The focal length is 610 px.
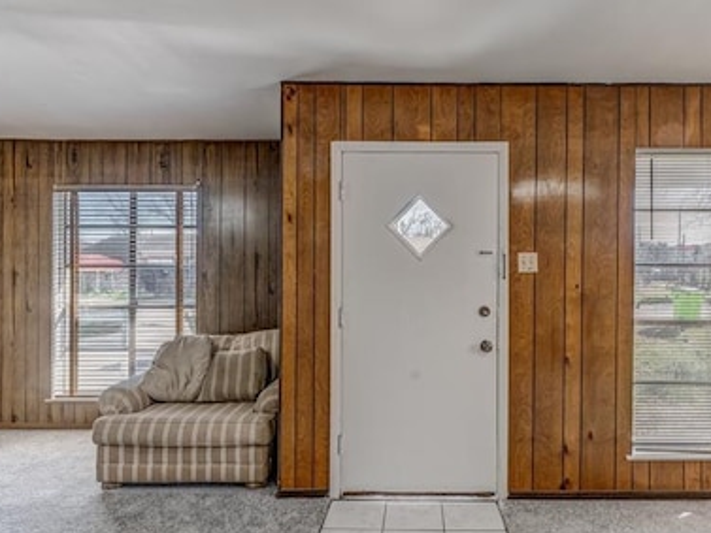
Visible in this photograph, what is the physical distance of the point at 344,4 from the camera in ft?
8.21

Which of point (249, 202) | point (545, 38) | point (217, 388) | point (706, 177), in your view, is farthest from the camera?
point (249, 202)

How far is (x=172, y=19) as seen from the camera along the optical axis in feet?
8.95

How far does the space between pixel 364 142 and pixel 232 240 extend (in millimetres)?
2069

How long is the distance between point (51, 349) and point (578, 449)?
14.0 ft

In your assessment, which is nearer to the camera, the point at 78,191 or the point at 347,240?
the point at 347,240

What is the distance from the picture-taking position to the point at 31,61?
335cm

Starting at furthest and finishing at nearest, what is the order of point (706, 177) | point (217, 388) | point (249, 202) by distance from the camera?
point (249, 202) → point (217, 388) → point (706, 177)

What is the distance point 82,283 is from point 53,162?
103 cm

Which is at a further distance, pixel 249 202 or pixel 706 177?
pixel 249 202

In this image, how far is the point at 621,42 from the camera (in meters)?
2.76

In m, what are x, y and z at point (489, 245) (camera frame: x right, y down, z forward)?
(0.79, -0.12, 3.47)

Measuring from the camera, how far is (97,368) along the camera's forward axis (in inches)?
210

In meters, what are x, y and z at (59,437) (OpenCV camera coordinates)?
(-2.30, 1.35, 5.09)

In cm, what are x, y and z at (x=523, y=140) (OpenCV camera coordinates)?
(99, -74, 346)

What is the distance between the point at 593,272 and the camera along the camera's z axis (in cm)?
343

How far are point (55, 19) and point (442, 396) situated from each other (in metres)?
2.65

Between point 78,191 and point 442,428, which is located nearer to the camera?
point 442,428

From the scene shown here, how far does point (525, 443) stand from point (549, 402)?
281mm

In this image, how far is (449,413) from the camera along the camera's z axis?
3488mm

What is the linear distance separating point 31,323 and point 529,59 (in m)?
4.53

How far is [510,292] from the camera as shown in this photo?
3.47m

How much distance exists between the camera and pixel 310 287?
3595 mm
